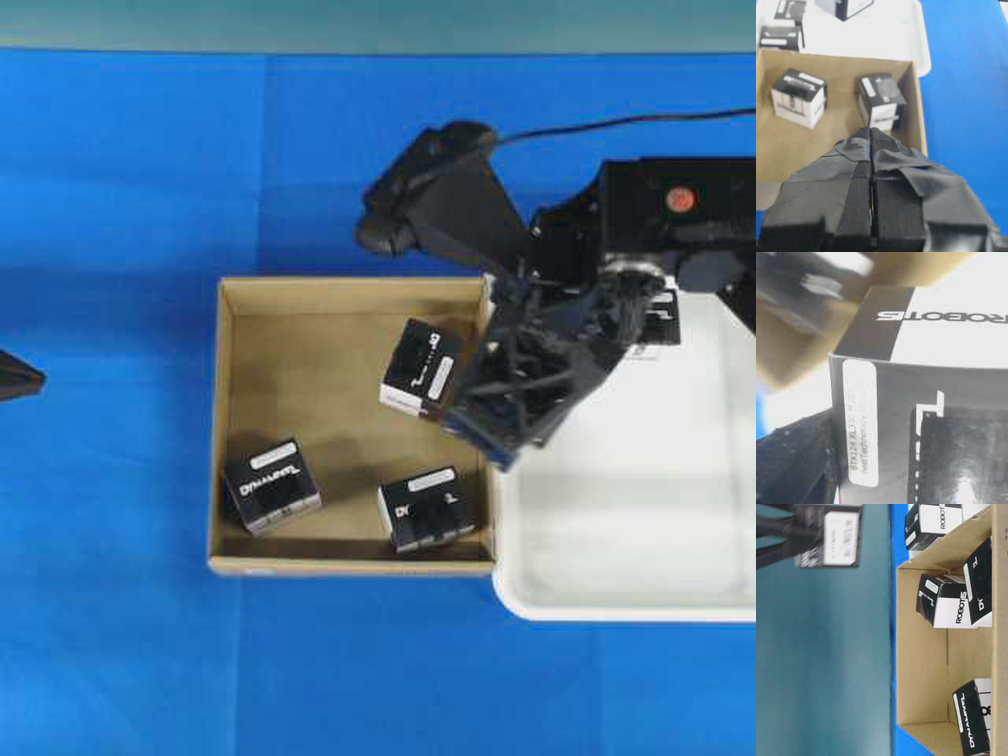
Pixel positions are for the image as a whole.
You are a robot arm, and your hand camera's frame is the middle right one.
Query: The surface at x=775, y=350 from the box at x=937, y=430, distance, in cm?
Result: My estimate is 20.7 centimetres.
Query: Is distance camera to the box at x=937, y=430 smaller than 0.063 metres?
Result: No
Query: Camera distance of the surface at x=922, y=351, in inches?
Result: The surface at x=922, y=351 sits about 5.0 inches away.
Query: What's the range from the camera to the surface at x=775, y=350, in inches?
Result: It's roughly 12.7 inches from the lens.
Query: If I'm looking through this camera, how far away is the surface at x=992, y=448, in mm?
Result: I'd estimate 129 millimetres.
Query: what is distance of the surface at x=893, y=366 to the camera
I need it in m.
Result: 0.124 metres.
